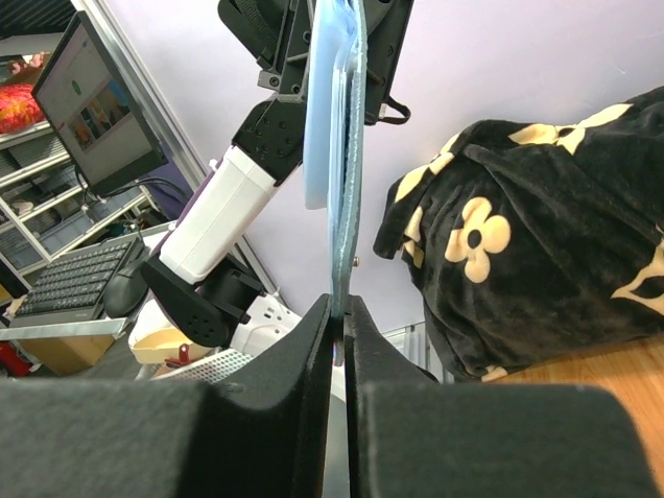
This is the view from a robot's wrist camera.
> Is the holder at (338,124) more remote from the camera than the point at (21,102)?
Nope
